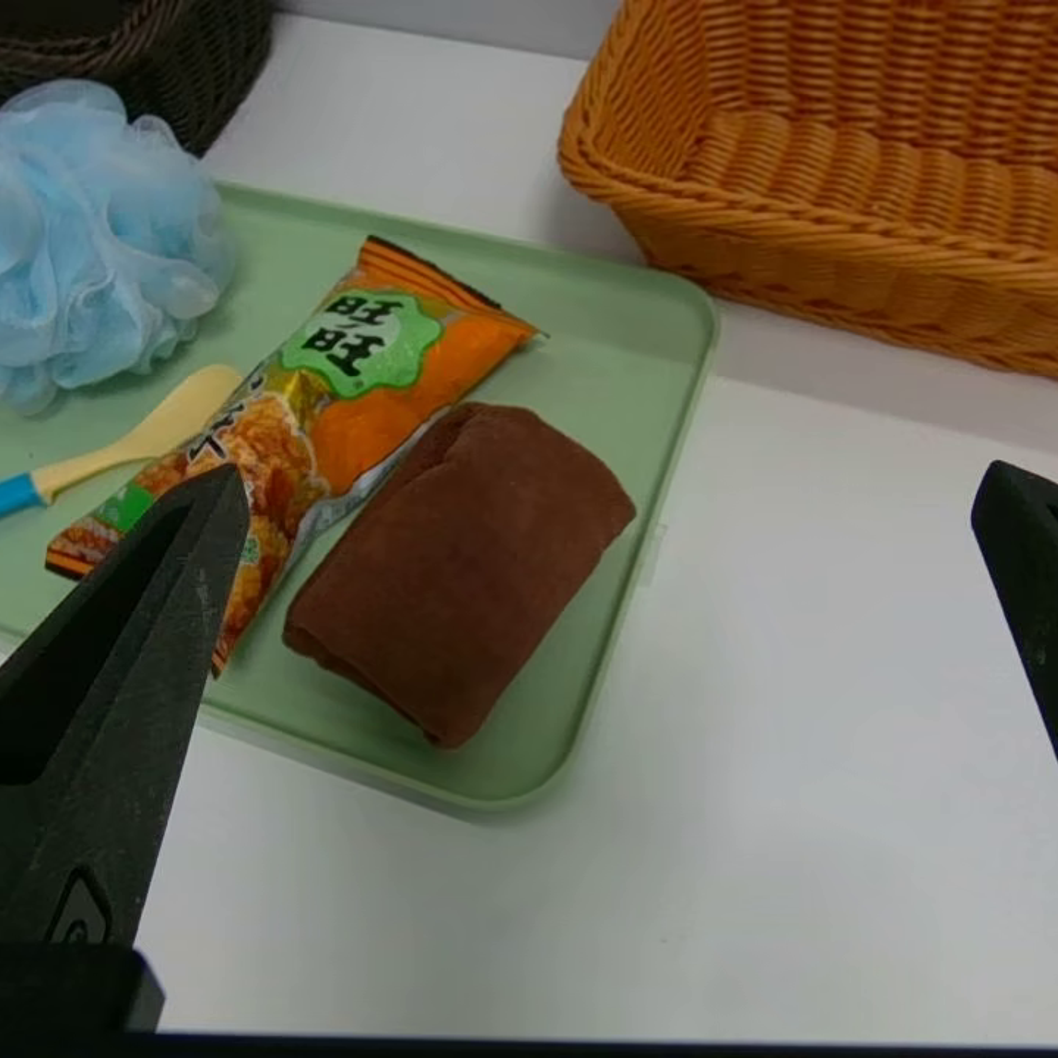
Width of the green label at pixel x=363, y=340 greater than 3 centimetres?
Yes
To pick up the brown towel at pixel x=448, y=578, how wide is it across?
8.4 centimetres
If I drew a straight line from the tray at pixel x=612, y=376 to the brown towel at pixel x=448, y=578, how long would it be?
16.0 centimetres
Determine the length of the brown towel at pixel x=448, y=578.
11.8 centimetres
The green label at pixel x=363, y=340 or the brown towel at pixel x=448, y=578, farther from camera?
The green label
